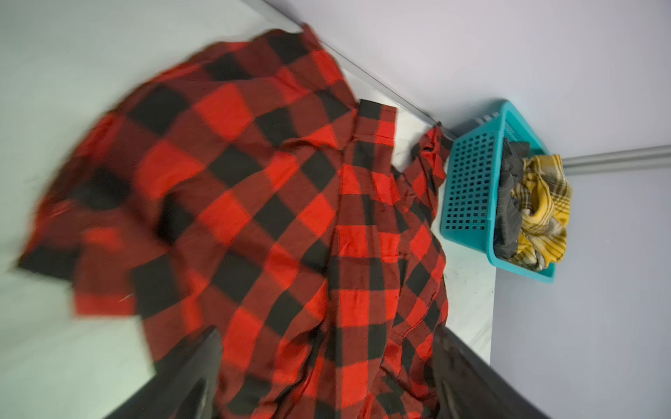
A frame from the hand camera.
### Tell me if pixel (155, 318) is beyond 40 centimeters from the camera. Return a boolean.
false

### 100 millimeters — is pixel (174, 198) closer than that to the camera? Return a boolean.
false

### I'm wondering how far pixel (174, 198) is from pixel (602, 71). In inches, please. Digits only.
21.8

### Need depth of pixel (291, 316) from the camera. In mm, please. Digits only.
269

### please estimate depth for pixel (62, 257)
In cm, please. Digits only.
17.5

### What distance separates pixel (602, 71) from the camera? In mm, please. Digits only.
322

